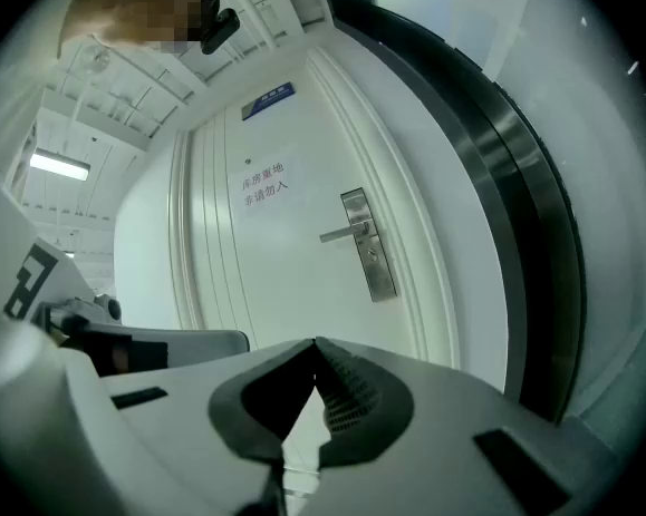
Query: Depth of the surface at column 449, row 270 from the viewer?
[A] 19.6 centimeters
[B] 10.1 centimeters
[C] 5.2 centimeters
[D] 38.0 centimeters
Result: D
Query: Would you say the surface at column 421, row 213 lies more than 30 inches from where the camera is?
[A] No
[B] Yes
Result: A
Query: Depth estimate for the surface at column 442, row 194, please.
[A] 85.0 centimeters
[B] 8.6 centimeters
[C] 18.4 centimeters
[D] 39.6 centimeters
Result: D
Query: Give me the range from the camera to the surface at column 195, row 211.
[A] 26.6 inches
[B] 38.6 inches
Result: A
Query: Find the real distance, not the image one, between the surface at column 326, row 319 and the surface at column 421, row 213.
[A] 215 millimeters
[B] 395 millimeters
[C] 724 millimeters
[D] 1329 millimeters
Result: B
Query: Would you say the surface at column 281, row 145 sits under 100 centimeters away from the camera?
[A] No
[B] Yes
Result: B
